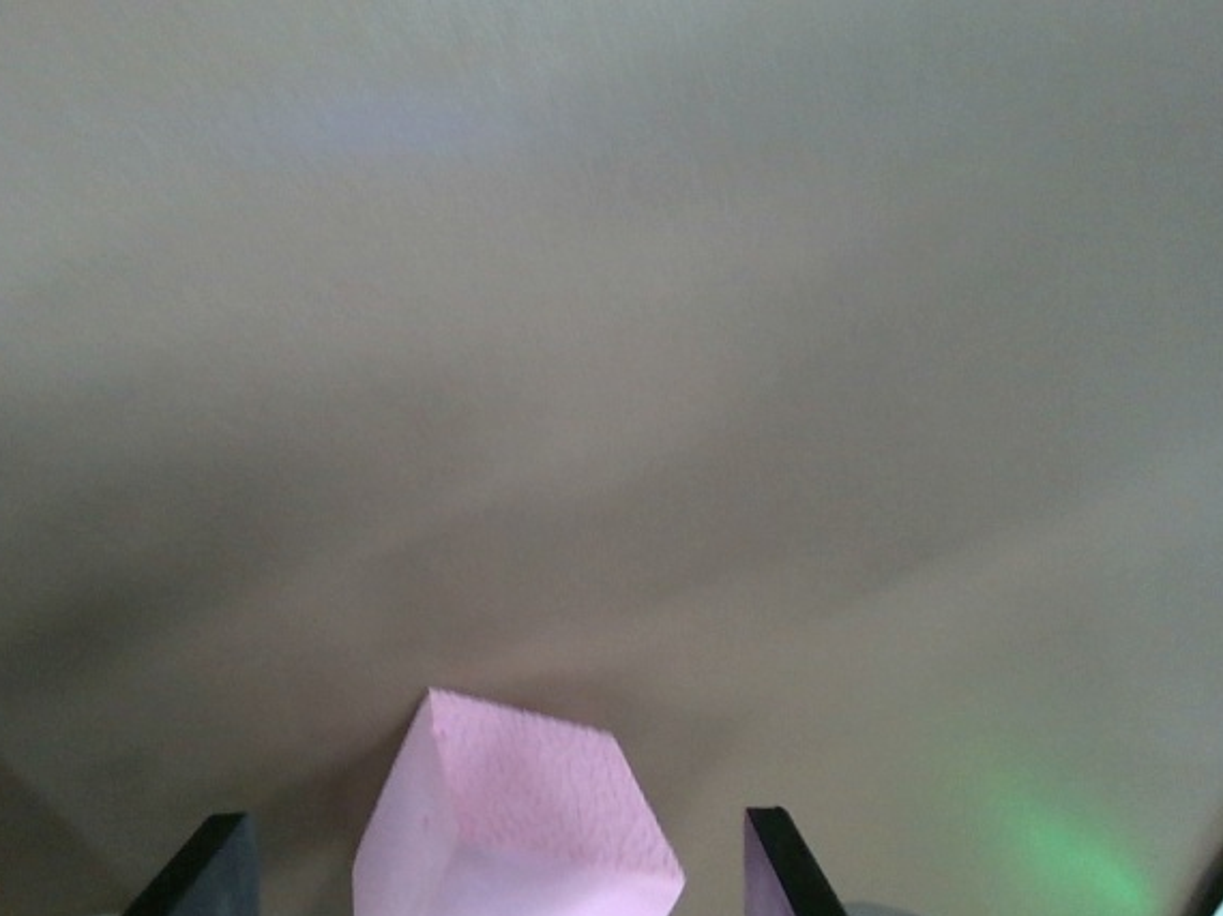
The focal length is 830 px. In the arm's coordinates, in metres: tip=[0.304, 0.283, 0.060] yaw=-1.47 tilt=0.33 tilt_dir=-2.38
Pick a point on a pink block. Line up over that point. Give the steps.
Pink block: pixel (511, 882)
Going straight down, the gripper lands at: (466, 655)
Error right in the image ≈ 0.002 m
Error up in the image ≈ -0.021 m
Image right, in the arm's axes = (cos(yaw), sin(yaw)) = (cos(-1.47), sin(-1.47)) = (0.101, -0.995)
Image up, in the arm's axes = (-sin(yaw), cos(yaw)) = (0.995, 0.101)
Move = error right × image right + error up × image up = 0.002 × (0.101, -0.995) + (-0.021) × (0.995, 0.101) = (-0.021, -0.004) m
Target = tip + move = (0.304, 0.283) + (-0.021, -0.004) = (0.283, 0.279) m
Distance to move = √((-0.021)² + (-0.004)²) = 0.021 m
Already lined up (within 0.02 m)? 0.021 ≥ 0.02, so no
